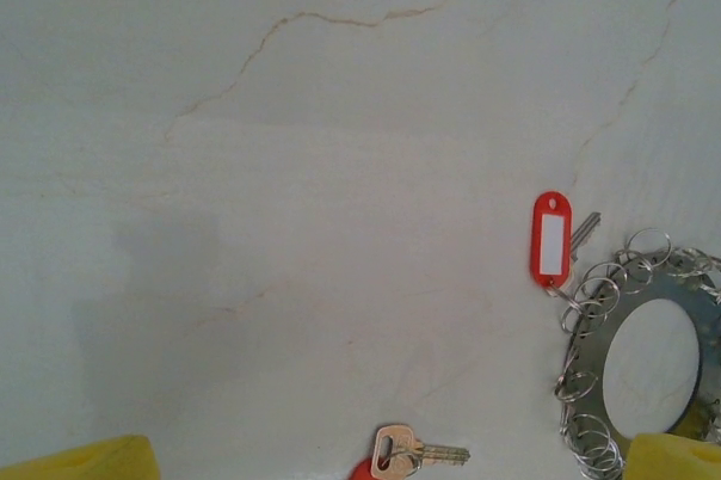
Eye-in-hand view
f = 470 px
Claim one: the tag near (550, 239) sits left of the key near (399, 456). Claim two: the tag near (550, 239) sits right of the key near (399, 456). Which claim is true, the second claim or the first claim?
the second claim
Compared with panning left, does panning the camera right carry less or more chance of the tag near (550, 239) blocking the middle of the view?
more
